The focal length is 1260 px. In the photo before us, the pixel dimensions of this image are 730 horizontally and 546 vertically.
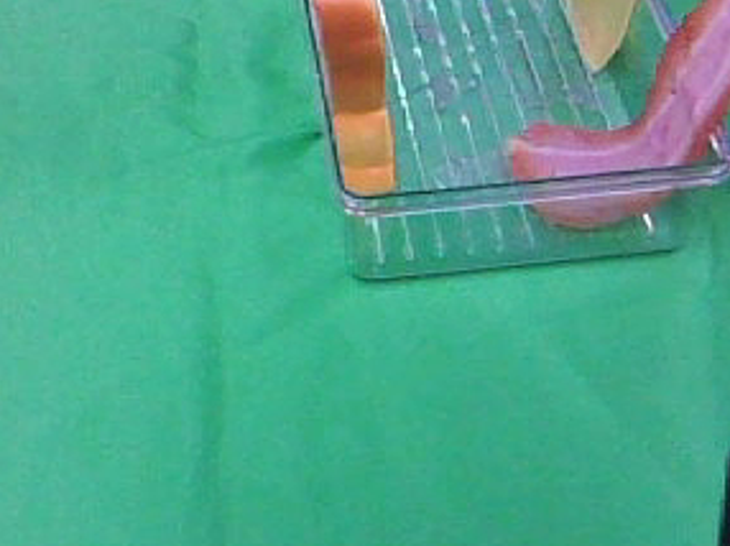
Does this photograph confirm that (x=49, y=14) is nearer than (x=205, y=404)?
No

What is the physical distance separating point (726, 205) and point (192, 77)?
0.212 metres

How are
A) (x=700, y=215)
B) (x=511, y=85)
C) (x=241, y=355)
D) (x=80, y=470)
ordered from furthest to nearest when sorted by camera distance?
(x=511, y=85) > (x=700, y=215) > (x=241, y=355) > (x=80, y=470)

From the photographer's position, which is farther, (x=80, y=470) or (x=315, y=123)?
(x=315, y=123)

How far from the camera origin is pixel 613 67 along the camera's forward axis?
51.2cm

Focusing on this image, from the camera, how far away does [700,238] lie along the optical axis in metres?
0.462

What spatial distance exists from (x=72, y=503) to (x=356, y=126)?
0.156 m

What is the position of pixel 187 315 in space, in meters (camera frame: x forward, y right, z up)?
(0.435, -0.061, -0.015)

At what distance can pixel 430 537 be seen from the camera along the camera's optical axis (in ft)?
1.274

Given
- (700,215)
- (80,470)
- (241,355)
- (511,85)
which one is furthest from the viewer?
(511,85)

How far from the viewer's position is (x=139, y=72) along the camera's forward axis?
1.665ft

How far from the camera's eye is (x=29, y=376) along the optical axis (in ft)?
1.371

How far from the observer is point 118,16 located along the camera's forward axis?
0.527 meters

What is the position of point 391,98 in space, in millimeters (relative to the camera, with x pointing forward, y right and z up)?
(501, 11, 70)

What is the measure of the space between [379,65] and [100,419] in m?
0.147

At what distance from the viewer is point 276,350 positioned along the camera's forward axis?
1.402 ft

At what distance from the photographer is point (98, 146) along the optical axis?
1.580 feet

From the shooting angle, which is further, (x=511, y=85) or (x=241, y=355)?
(x=511, y=85)

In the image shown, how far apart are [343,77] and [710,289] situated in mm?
149

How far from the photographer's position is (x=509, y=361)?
1.402 feet

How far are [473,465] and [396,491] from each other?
2.6 cm

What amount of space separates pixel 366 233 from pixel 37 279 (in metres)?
0.118

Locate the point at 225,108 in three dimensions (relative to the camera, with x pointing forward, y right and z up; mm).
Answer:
(496, -55, 66)
